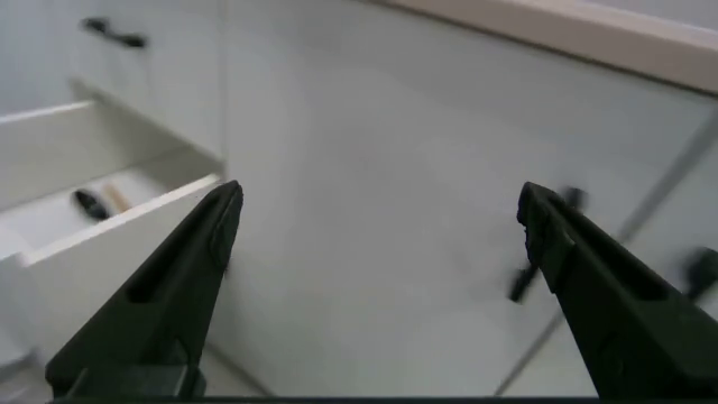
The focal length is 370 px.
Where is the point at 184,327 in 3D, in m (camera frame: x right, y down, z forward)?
(-0.038, 0.028, 0.081)

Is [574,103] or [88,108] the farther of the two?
[88,108]

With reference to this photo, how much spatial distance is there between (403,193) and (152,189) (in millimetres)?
535

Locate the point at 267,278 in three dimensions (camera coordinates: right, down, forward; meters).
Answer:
(-0.121, 0.105, 0.502)

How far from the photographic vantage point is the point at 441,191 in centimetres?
30.3

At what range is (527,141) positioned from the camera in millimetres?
251

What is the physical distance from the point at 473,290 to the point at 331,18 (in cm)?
26.3

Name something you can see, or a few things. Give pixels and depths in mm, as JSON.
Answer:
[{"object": "drawer", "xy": [112, 225], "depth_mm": 391}, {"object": "spoon", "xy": [91, 202], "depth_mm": 582}]

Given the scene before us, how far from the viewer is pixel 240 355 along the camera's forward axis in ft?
2.147

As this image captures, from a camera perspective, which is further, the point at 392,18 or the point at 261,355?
the point at 261,355

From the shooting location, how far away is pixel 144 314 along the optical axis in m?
0.070

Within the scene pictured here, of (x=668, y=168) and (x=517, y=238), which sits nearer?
(x=668, y=168)

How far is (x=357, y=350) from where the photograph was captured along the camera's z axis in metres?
0.459

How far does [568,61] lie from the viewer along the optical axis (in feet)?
0.712

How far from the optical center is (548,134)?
0.242 meters

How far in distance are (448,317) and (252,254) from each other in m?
0.273

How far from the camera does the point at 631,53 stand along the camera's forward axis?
0.640 feet
